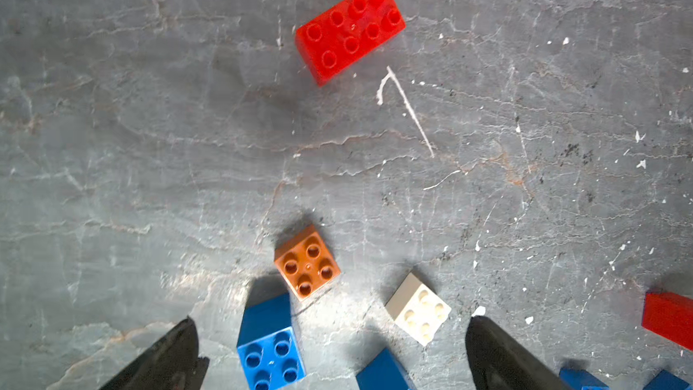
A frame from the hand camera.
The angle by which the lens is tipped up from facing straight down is 16 degrees.
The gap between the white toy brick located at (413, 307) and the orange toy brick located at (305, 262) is 4.9 cm.
